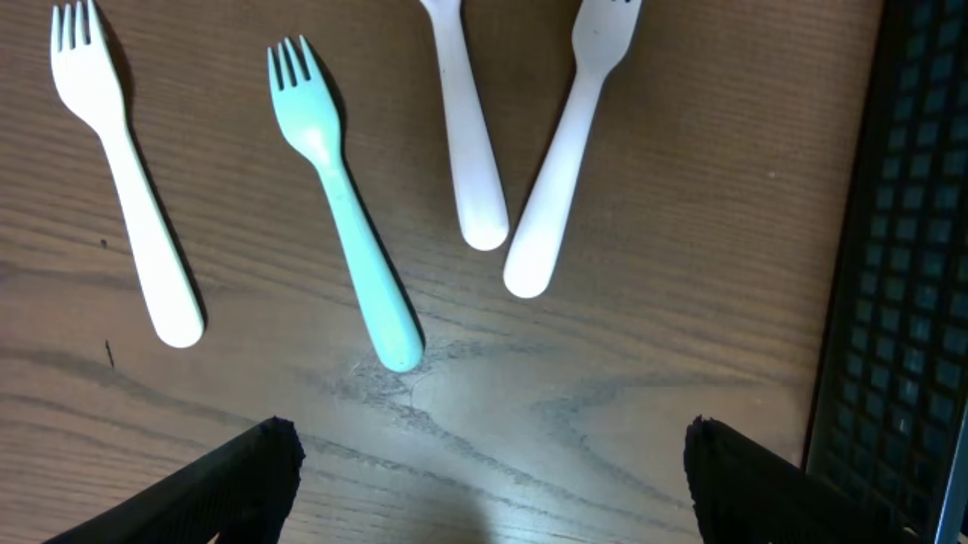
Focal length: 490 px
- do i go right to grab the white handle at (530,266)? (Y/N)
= Y
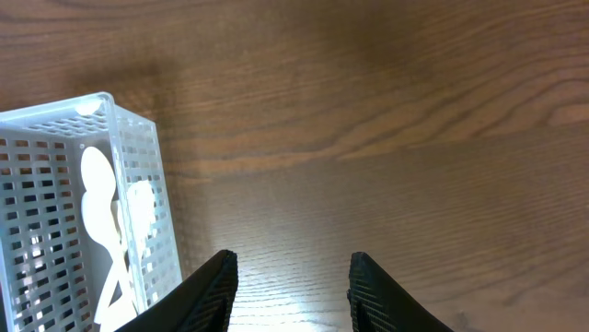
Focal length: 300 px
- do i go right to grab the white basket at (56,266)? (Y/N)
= N
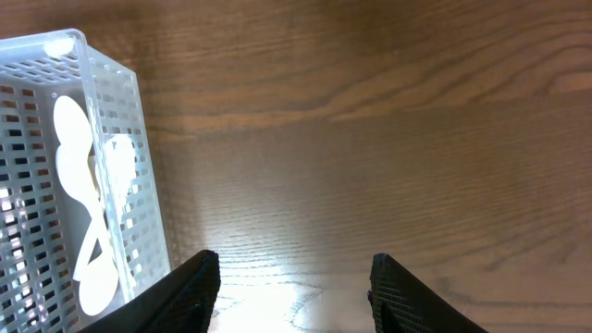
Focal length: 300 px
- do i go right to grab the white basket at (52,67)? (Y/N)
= N
